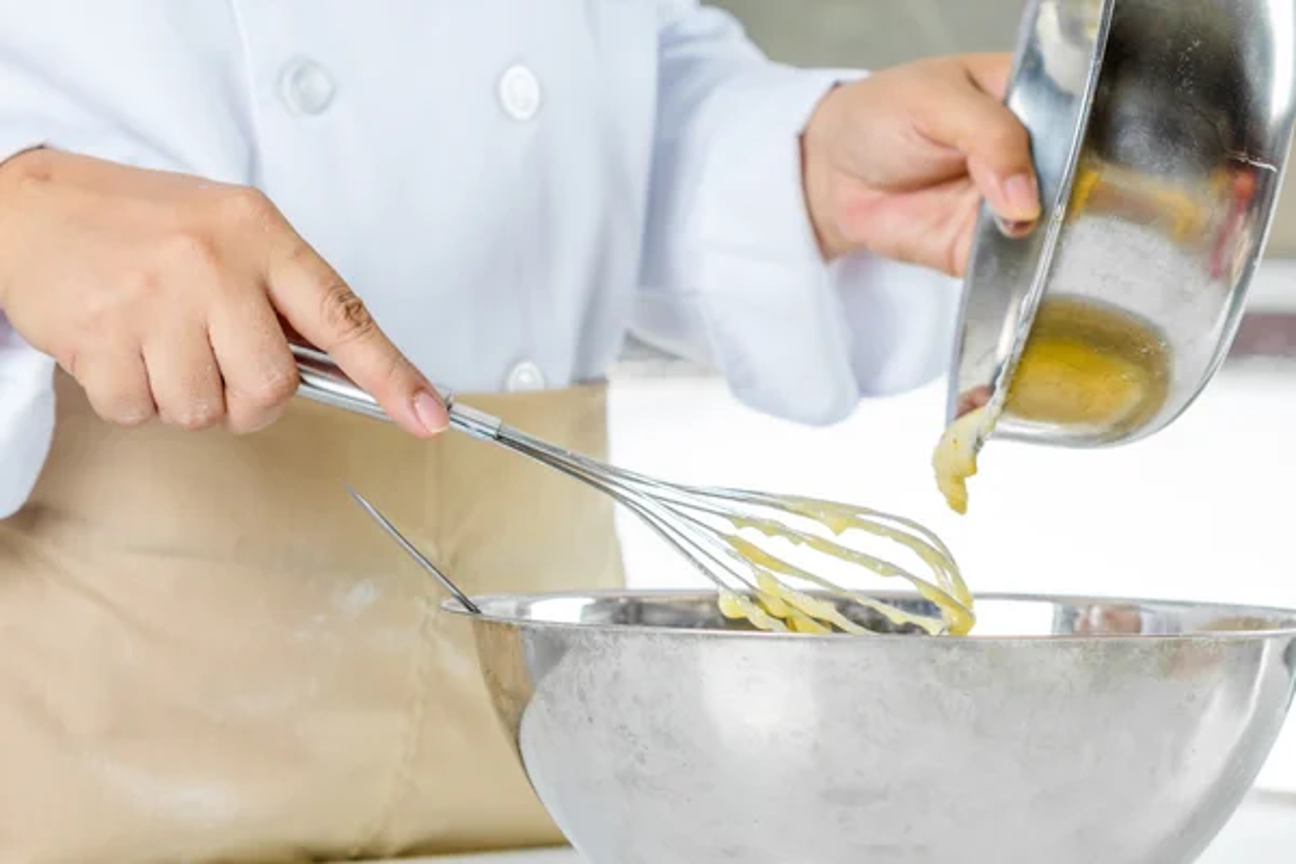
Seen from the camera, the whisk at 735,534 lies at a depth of 101.5 cm.
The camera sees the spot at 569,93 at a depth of 124.1 cm.
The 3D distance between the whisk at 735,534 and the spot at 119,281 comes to 25.7 cm.
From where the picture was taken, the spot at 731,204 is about 128.9 cm away.
